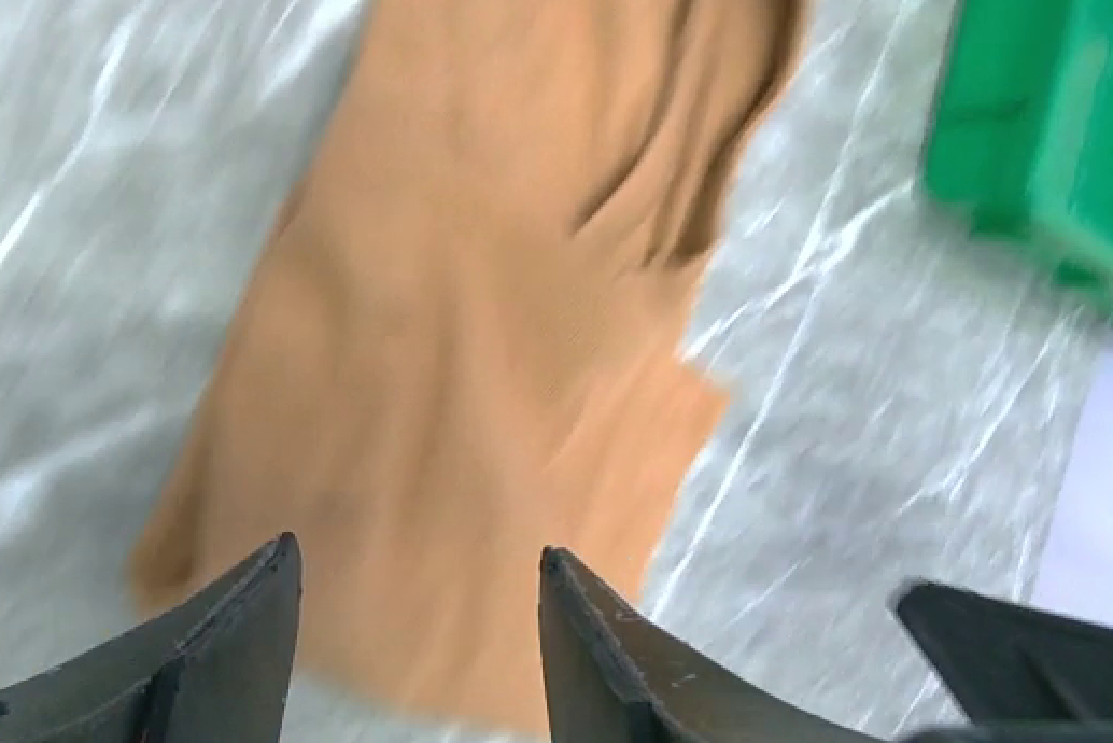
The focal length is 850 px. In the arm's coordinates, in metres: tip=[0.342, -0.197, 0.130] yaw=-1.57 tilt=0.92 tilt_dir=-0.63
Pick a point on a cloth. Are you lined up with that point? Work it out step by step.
Cloth: at (451, 390)
Going straight down, the gripper lands at: (191, 465)
Gap right in the image ≈ 0.081 m
Gap up in the image ≈ 0.018 m
Image right, in the arm's axes = (cos(yaw), sin(yaw)) = (cos(-1.57), sin(-1.57)) = (0.001, -1.000)
Image up, in the arm's axes = (-sin(yaw), cos(yaw)) = (1.000, 0.001)
Move = gap right × image right + gap up × image up = 0.081 × (0.001, -1.000) + 0.018 × (1.000, 0.001) = (0.018, -0.081) m
Target = tip + move = (0.342, -0.197) + (0.018, -0.081) = (0.360, -0.278) m
Length of the move = √(0.018² + (-0.081)²) = 0.083 m
Lined up (within 0.02 m)? 0.083 ≥ 0.02, so no
